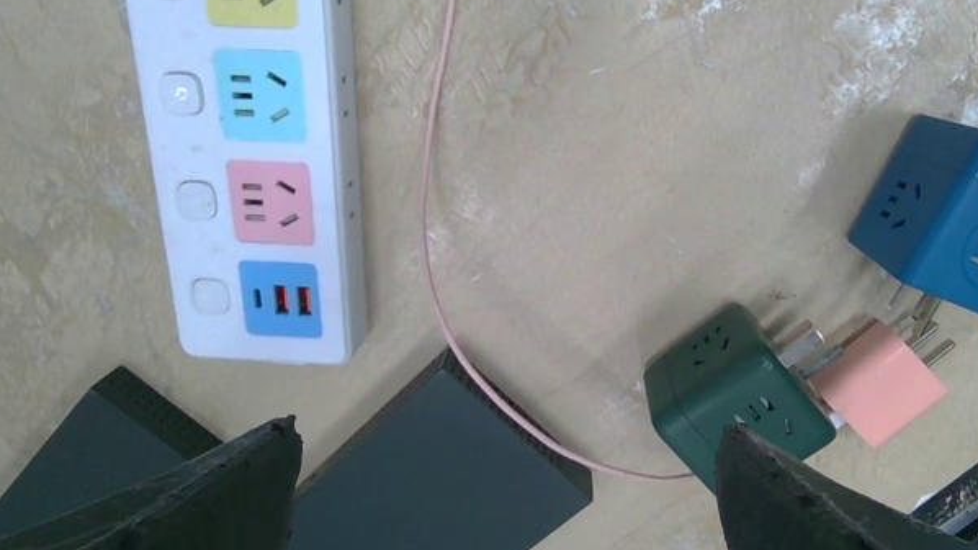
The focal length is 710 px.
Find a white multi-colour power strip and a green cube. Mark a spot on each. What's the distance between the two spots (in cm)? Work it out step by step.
White multi-colour power strip: at (259, 135), depth ≈ 27.5 cm
Green cube: at (740, 396), depth ≈ 28.0 cm
Gap across the image ≈ 21.6 cm
Depth gap = 28.0 − 27.5 = 0.5 cm
Straight-line distance = √(gap across the image² + depth gap²) = √(21.6² + 0.5²) = 21.6 cm
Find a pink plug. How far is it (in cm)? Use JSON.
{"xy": [880, 385], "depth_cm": 30.8}
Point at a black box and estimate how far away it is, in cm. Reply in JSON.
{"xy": [422, 519], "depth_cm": 34.9}
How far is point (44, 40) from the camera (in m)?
0.295
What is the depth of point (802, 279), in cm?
32.0
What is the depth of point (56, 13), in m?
0.290
